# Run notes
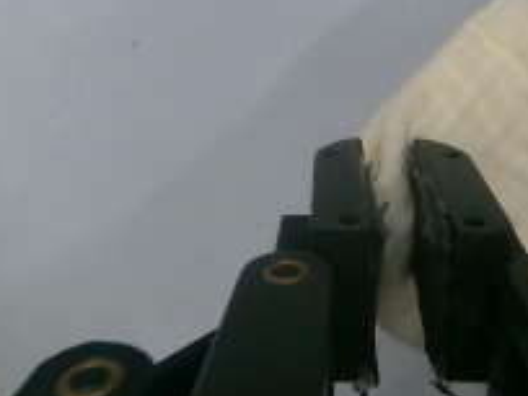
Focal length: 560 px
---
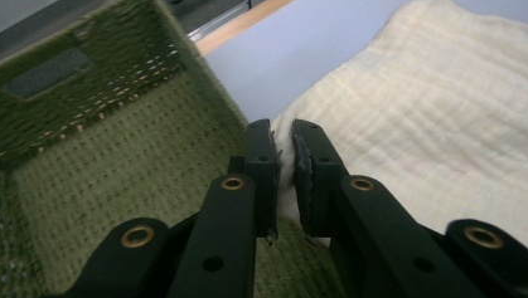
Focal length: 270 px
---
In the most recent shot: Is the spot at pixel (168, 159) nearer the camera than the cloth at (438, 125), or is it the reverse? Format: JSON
{"answer": "cloth at (438, 125)"}
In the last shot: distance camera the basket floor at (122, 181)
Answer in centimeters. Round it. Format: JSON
{"answer_cm": 31}
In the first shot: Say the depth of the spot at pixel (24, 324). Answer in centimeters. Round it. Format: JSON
{"answer_cm": 20}
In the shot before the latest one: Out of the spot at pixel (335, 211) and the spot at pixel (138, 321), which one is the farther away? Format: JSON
{"answer": "spot at pixel (138, 321)"}
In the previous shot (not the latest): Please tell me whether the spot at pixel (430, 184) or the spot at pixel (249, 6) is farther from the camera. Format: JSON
{"answer": "spot at pixel (249, 6)"}
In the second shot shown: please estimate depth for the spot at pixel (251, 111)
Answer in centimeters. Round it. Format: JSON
{"answer_cm": 33}
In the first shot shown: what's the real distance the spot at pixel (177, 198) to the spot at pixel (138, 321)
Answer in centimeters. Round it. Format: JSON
{"answer_cm": 5}
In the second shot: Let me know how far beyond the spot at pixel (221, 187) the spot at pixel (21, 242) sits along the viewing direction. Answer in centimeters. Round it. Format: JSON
{"answer_cm": 21}
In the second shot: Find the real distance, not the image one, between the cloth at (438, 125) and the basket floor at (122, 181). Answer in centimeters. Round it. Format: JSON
{"answer_cm": 31}
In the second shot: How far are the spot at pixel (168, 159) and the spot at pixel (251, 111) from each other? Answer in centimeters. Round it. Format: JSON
{"answer_cm": 11}
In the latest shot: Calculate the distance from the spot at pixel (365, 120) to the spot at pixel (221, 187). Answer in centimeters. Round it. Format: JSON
{"answer_cm": 10}
